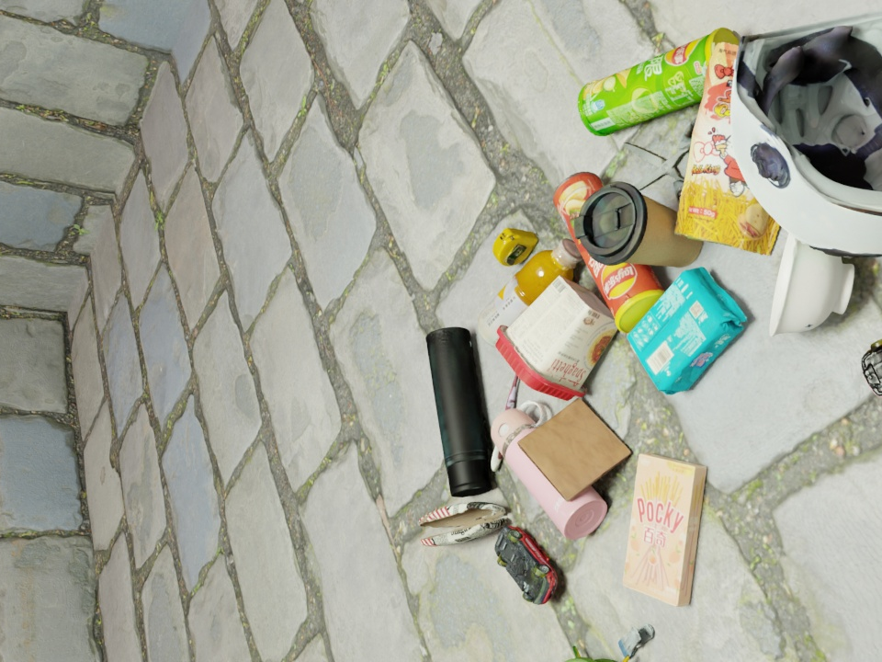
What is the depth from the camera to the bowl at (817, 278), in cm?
82.7
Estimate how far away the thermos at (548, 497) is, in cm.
109.0
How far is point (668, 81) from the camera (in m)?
0.98
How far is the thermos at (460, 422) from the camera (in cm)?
124.4
